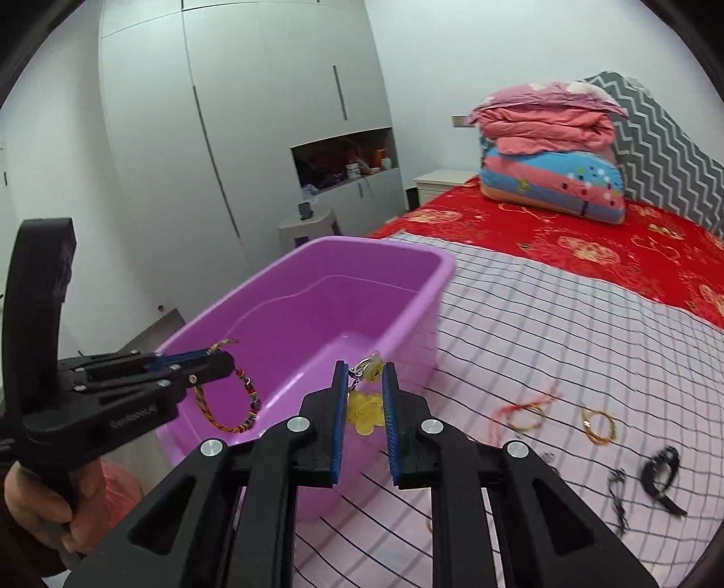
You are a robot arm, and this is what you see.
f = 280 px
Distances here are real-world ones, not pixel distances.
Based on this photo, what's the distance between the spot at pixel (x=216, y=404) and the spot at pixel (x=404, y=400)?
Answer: 14 inches
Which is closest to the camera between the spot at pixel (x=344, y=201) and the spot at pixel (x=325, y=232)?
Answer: The spot at pixel (x=325, y=232)
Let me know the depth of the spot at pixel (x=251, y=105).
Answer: 47 inches
